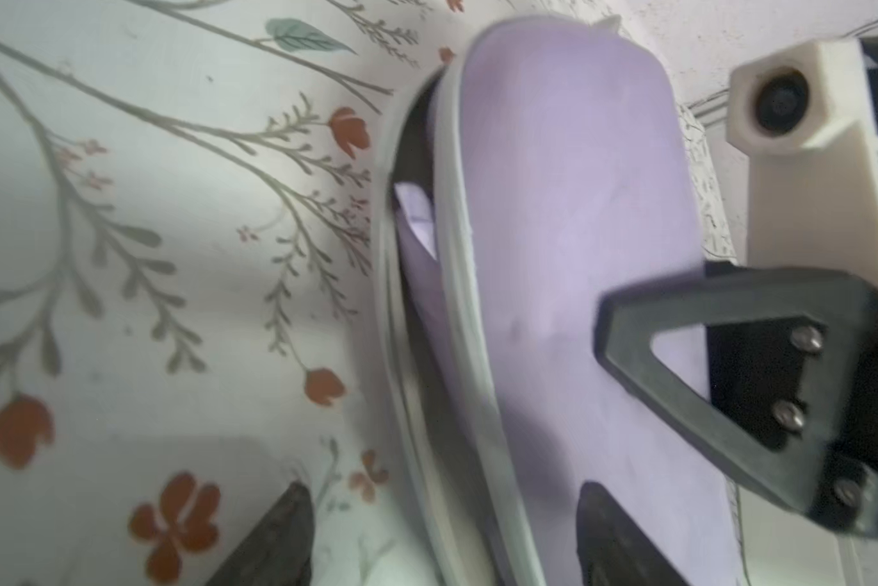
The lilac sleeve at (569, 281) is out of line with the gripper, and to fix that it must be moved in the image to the left.
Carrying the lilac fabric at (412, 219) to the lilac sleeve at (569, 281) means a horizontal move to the right in the frame.
